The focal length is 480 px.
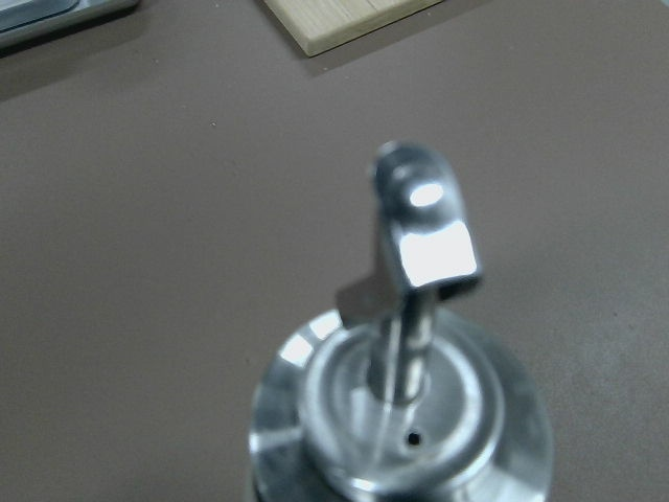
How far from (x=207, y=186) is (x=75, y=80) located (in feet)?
0.493

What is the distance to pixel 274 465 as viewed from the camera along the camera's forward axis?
16.1 cm

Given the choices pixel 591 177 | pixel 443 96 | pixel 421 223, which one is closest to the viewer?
pixel 421 223

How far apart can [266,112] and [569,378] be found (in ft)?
0.877

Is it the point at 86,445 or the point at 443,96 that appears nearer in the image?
the point at 86,445

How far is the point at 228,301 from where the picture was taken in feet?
0.962

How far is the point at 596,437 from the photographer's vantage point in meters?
0.258

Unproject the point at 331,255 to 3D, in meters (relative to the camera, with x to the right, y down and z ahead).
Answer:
(-0.002, 0.004, 0.306)

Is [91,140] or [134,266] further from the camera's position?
[91,140]

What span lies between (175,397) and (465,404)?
0.173 meters

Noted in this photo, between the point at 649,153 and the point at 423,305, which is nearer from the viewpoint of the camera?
the point at 423,305

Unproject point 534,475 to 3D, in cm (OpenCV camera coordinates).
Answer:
(7.3, 8.3, 17.7)

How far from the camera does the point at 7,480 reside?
25.0cm

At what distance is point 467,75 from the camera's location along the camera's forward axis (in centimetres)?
37.4

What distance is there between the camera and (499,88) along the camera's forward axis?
1.209 ft

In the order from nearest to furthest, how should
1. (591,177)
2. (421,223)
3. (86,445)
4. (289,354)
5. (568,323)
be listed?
(421,223) → (289,354) → (86,445) → (568,323) → (591,177)

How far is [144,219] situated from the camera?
319mm

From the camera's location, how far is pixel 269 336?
0.930 feet

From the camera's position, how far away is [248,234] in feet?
1.028

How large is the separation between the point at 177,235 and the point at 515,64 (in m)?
0.288

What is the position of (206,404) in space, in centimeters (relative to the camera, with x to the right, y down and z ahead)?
(-7.1, 8.5, 26.7)

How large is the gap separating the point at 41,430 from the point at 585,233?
34.3 centimetres

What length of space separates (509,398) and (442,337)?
1.64 inches
